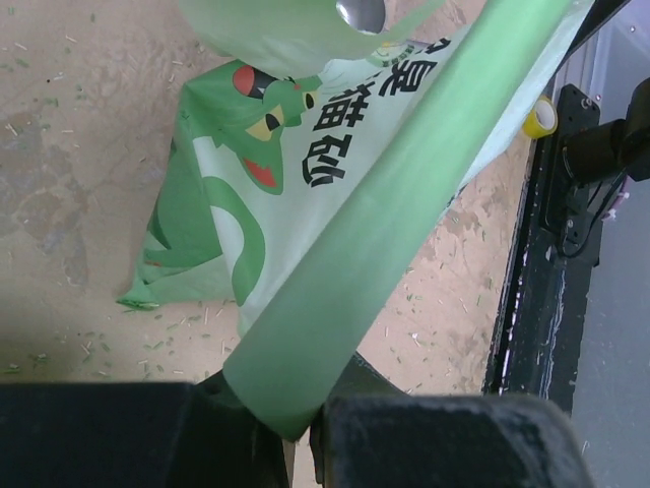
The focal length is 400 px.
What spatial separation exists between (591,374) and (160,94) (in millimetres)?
539

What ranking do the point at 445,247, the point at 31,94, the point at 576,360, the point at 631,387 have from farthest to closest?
the point at 631,387, the point at 576,360, the point at 445,247, the point at 31,94

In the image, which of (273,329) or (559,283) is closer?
(273,329)

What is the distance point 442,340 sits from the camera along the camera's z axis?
1.255 ft

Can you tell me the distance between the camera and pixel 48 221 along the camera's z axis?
0.251 metres

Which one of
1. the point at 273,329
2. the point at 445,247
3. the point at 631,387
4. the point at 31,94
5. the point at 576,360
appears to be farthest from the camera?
the point at 631,387

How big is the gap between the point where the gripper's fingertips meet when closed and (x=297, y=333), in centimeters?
7.8

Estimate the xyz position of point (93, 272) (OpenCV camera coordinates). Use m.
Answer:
(-0.156, 0.017, 0.259)

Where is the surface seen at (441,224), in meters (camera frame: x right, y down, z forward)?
(0.112, -0.023, 0.398)

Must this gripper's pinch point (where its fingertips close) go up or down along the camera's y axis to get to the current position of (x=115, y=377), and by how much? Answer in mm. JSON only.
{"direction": "down", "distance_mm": 61}

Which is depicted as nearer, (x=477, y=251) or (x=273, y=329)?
(x=273, y=329)

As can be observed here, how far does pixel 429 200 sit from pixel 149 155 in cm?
25.9

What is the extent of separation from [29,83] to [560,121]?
0.539 meters

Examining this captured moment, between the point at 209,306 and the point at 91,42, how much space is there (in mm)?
203

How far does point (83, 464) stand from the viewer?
1.17 inches

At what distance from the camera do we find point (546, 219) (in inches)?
17.88

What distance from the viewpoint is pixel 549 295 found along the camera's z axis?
1.480 ft

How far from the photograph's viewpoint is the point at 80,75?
0.268 metres

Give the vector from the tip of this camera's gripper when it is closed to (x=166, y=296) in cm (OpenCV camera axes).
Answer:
(-10.4, 0.9, 12.1)

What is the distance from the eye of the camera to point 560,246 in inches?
18.22

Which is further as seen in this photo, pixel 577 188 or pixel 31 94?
pixel 577 188

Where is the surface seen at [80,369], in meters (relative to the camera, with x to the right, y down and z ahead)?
(-0.160, 0.078, 0.250)

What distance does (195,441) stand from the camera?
35 millimetres

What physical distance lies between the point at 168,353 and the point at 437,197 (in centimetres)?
25.2

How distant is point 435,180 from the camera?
0.077 m

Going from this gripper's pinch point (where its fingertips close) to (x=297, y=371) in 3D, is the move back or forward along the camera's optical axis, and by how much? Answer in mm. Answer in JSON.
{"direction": "back", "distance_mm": 78}

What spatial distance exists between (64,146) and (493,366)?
1.381 feet
